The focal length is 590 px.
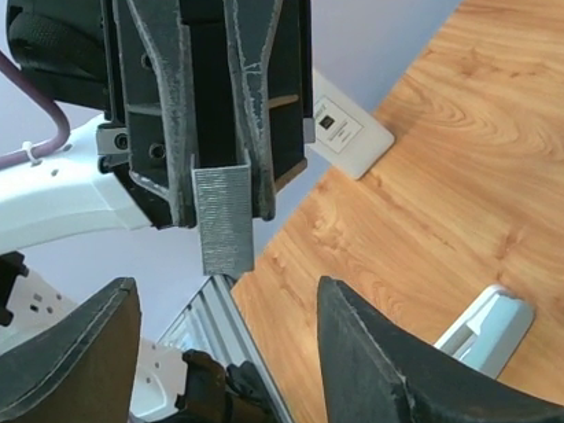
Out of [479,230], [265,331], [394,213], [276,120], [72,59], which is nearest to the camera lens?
[276,120]

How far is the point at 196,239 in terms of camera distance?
0.90 meters

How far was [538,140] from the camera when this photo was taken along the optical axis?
59.7cm

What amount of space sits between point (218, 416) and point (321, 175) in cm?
40.1

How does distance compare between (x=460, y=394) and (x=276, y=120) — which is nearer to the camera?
(x=460, y=394)

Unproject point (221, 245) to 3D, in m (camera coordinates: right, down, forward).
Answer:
(-0.014, 0.008, 0.132)

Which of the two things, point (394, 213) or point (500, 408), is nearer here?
point (500, 408)

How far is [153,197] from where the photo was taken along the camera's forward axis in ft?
1.10

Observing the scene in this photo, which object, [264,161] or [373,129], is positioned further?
[373,129]

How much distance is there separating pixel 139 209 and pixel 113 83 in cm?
14.3

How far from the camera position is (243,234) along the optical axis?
132 millimetres

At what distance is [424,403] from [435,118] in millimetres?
688

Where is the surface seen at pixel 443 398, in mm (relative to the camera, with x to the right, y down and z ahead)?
(19, 23, 73)

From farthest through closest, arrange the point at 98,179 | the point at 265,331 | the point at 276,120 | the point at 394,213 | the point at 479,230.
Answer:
1. the point at 265,331
2. the point at 394,213
3. the point at 479,230
4. the point at 98,179
5. the point at 276,120

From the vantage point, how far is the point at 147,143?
7.78 inches

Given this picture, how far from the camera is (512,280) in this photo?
0.54m

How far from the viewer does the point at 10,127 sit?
28.41 inches

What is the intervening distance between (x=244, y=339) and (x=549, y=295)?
39.9 centimetres

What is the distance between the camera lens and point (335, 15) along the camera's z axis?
2.662ft

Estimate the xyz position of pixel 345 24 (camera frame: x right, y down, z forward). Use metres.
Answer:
(0.085, -0.257, 0.821)

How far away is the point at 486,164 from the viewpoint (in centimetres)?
63.1

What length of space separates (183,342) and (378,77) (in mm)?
488

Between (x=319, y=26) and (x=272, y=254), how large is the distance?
0.32 m
